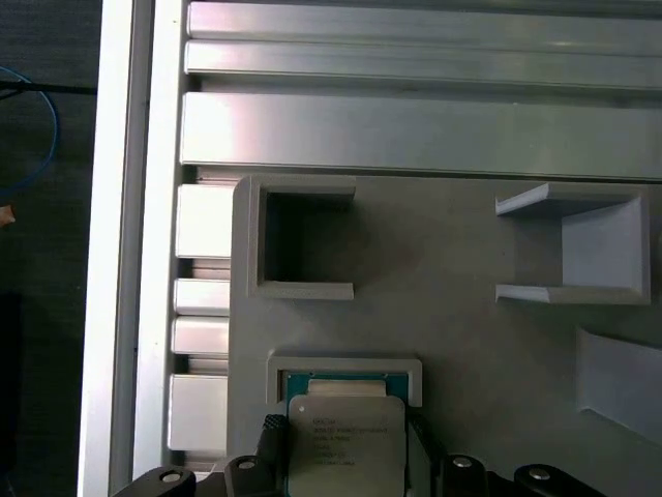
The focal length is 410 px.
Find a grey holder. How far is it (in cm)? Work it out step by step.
Position in the image: (605, 249)
Opposite edges: (573, 184), (573, 302)
Size in the image = 302 - 184 = 118 px
Actual size ≈ 3.8 cm
Depth = focal length · actual size / size in the image = 410 · 3.8 / 118 = 13.2 cm
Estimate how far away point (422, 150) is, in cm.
17.3
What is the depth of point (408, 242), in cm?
16.6
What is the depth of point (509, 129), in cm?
17.3
